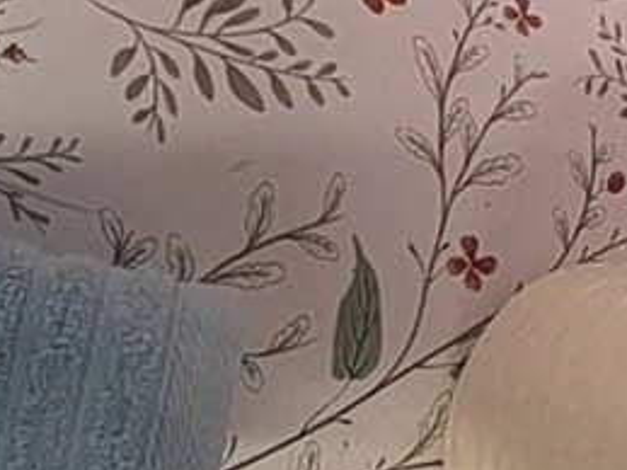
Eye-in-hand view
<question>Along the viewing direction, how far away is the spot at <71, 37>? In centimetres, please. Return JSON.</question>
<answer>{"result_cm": 19.1}</answer>
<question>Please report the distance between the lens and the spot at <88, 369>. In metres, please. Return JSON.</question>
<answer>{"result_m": 0.180}</answer>
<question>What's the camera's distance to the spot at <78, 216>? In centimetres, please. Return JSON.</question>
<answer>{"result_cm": 18.7}</answer>
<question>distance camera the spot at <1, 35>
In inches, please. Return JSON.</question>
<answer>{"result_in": 7.3}</answer>
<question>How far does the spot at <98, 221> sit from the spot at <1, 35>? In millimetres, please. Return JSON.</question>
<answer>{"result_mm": 52}</answer>
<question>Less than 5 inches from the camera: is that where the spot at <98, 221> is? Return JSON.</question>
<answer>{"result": false}</answer>
